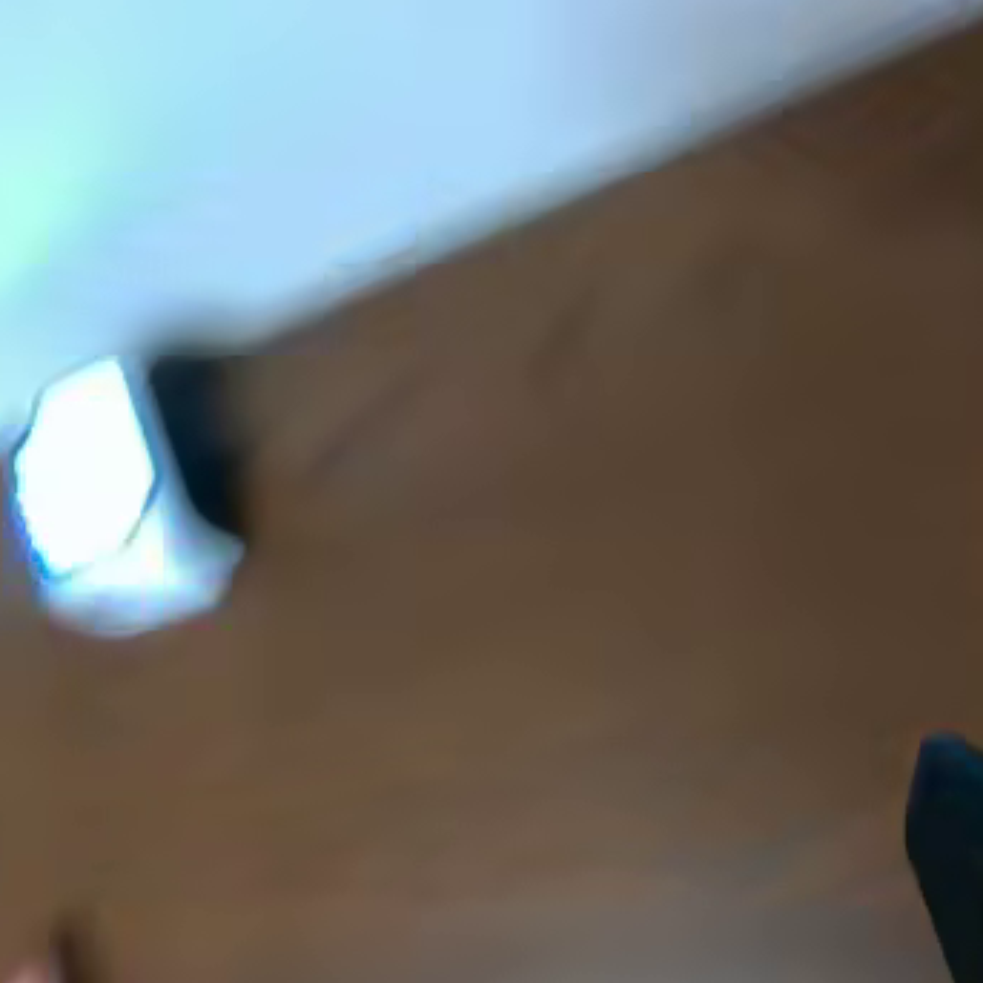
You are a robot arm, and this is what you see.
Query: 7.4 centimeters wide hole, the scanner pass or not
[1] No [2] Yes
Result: 1
